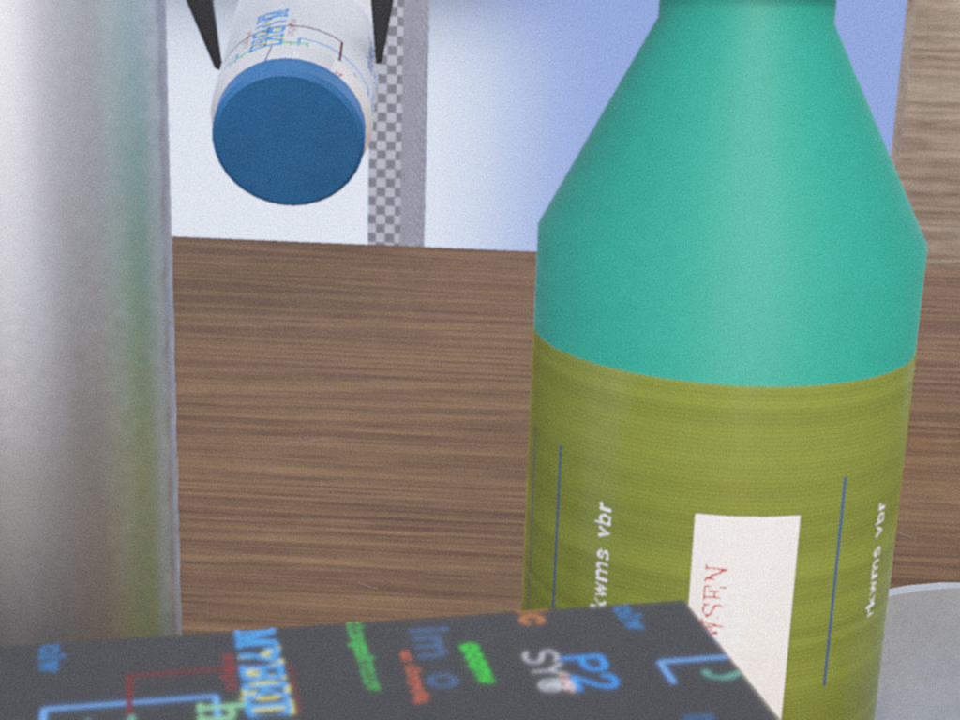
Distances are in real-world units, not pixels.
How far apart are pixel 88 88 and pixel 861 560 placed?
130 mm

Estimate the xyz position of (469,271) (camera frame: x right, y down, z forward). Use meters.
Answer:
(-0.005, -0.041, 0.710)

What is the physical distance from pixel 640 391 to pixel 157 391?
0.068m

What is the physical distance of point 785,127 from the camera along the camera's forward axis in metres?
0.216

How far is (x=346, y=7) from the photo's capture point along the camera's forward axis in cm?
69.3

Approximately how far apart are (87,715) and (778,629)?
12.8 centimetres

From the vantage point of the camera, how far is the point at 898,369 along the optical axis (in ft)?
0.743

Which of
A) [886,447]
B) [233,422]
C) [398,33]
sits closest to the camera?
[886,447]

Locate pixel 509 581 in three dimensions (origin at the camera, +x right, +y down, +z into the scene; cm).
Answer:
(0.7, 5.5, 38.2)

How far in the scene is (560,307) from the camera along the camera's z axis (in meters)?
0.229

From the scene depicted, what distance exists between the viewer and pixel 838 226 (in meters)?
0.215

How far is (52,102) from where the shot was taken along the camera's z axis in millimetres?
178

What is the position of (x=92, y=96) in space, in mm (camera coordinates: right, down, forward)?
(-45, -31, 181)

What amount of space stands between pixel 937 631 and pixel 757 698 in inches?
8.47

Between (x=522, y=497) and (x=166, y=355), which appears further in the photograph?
(x=522, y=497)

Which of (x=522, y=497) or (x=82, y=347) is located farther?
(x=522, y=497)

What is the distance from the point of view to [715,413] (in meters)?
0.217

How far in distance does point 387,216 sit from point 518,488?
1.212 meters

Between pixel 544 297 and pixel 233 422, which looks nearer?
pixel 544 297

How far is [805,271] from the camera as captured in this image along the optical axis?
0.212 m

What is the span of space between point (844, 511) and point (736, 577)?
1.9 centimetres

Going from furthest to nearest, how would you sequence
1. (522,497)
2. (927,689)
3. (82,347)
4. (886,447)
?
1. (522,497)
2. (927,689)
3. (886,447)
4. (82,347)

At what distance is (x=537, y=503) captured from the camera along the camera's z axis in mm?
242
